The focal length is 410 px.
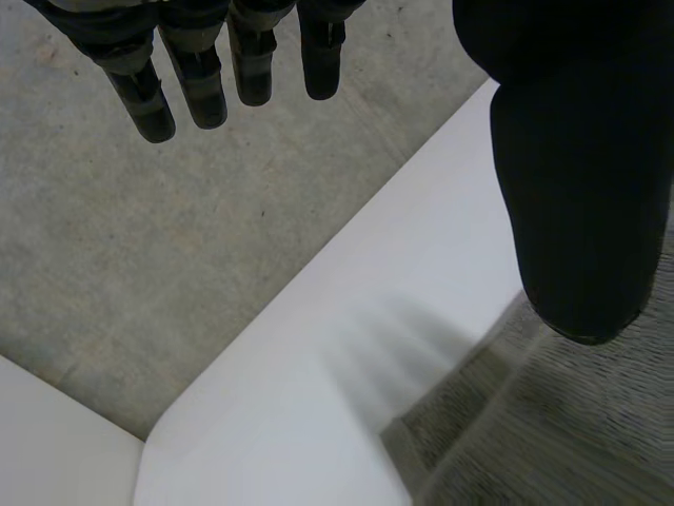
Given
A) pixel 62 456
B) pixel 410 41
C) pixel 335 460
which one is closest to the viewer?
pixel 335 460

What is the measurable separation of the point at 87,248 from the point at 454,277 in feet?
1.491

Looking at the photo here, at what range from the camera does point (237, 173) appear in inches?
22.22

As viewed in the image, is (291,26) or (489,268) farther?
(291,26)

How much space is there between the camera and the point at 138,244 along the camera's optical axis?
21.45 inches

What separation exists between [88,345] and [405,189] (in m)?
0.481

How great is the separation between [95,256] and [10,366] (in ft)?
0.547

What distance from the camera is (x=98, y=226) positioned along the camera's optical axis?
0.525m

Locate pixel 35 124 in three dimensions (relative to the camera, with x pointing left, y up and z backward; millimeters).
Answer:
(355, 154, -480)

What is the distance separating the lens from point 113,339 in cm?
56.3

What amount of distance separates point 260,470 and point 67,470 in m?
0.245

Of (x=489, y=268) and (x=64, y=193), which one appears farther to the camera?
(x=64, y=193)

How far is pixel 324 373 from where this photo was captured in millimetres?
406

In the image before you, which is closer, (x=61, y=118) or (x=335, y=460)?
(x=335, y=460)

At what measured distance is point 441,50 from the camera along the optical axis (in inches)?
24.49

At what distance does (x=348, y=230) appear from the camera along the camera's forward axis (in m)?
0.605

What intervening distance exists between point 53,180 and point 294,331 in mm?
347

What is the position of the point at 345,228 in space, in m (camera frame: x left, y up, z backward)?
(-0.012, 0.042, -0.616)

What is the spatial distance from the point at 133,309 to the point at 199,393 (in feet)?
0.481

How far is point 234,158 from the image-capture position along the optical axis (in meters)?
0.558

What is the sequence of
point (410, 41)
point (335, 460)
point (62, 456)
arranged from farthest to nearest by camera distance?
1. point (410, 41)
2. point (62, 456)
3. point (335, 460)

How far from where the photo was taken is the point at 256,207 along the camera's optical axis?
584 millimetres

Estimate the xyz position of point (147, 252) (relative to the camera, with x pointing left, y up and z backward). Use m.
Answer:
(0.254, 0.005, -0.551)
